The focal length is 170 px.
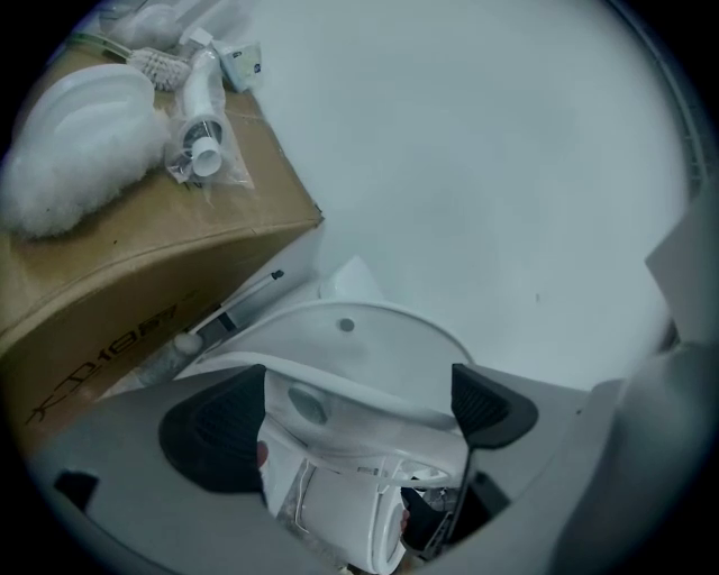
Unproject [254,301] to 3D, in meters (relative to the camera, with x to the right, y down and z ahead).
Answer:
(-0.349, 0.049, 0.504)

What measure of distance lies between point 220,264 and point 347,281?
182 mm

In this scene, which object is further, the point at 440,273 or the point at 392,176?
the point at 440,273

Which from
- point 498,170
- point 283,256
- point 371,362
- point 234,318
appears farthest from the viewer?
point 234,318

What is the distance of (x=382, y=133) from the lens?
0.254 metres

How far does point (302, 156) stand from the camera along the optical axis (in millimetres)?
298

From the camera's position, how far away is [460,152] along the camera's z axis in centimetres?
23.9

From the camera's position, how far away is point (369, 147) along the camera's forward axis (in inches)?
10.68

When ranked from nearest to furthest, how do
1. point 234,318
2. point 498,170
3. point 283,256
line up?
point 498,170, point 283,256, point 234,318

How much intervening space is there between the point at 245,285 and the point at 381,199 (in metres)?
0.479

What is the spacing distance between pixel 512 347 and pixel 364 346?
49.3cm

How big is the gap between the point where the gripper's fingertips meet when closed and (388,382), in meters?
0.098

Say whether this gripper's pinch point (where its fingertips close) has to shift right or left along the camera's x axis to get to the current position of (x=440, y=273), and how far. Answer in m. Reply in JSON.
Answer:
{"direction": "right", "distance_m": 0.164}

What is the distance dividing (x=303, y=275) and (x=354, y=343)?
0.984 feet

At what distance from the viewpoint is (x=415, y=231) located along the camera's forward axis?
0.321 m

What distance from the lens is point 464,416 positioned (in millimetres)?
61

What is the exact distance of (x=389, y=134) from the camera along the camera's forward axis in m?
0.253

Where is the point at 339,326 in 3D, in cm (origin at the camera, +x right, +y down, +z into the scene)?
(-2.0, 3.9, 16.2)

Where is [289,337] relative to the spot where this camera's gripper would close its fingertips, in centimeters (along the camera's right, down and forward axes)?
(-8.7, 0.3, 6.6)

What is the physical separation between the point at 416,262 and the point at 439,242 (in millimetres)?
64

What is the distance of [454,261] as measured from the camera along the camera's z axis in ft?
1.066

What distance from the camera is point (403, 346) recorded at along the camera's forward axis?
0.161m

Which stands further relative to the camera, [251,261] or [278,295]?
[278,295]

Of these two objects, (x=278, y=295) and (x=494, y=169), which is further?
(x=278, y=295)

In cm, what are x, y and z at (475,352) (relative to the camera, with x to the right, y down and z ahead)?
(32.3, 18.4, 40.5)

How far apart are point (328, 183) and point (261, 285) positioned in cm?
34.2

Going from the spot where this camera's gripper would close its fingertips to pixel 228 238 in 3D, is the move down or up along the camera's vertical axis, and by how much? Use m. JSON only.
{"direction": "up", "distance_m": 0.104}
